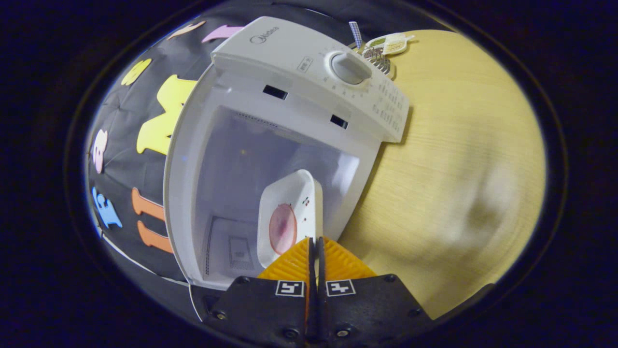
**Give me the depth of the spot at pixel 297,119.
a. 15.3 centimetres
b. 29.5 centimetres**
a

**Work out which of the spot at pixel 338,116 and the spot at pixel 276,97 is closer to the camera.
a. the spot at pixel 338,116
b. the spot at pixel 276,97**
b

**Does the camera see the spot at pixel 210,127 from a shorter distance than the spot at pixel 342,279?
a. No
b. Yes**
a

